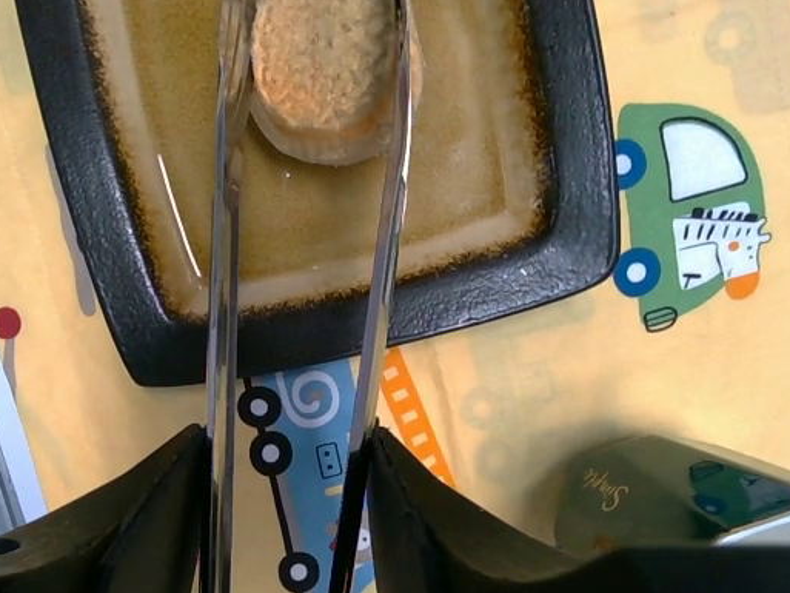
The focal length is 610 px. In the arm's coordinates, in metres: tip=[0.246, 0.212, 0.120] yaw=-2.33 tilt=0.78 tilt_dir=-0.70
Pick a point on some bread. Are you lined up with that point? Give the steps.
Bread: at (324, 48)
Where the gripper would land if lowered straight down: (313, 384)
Gap right in the picture ≈ 0.006 m
Gap up in the picture ≈ 0.112 m
Picture right, in the arm's axes = (cos(yaw), sin(yaw)) = (cos(-2.33), sin(-2.33)) = (-0.688, -0.725)
Picture up, in the arm's axes = (-sin(yaw), cos(yaw)) = (0.725, -0.688)
Move = gap right * picture right + gap up * picture up = 0.006 * (-0.688, -0.725) + 0.112 * (0.725, -0.688) = (0.077, -0.081) m
New position = tip + move = (0.246, 0.212) + (0.077, -0.081) = (0.323, 0.131) m
Length of the move = sqrt(0.077^2 + (-0.081)^2) = 0.112 m
Lined up (within 0.02 m)? 0.112 >= 0.02, so no
